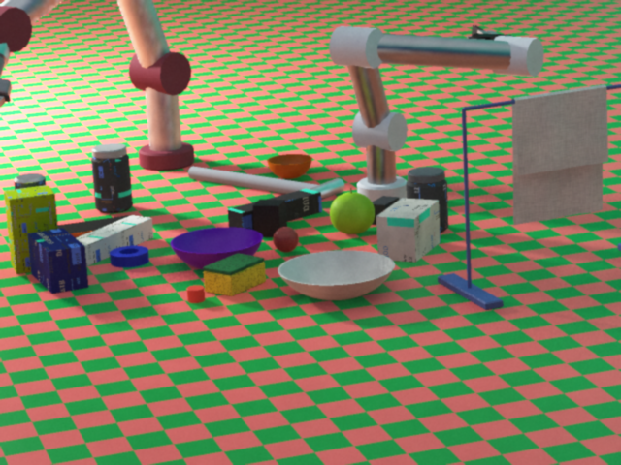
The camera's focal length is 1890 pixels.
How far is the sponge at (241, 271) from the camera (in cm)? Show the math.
True size ≈ 10.3 cm
Endpoints: (205, 286), (264, 262)
Size in the image = sqrt((264 - 205)^2 + (286 - 262)^2) = 64 px
Distance = focal length * true size / size in the image = 1890 * 10.3 / 64 = 304.2 cm
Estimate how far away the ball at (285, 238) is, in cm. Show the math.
True size ≈ 4.2 cm
Endpoints: (277, 248), (294, 230)
Size in the image = sqrt((294 - 277)^2 + (248 - 230)^2) = 25 px
Distance = focal length * true size / size in the image = 1890 * 4.2 / 25 = 317.5 cm
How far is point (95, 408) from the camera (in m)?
2.507
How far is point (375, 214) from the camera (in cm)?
328.3
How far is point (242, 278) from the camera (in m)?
2.952
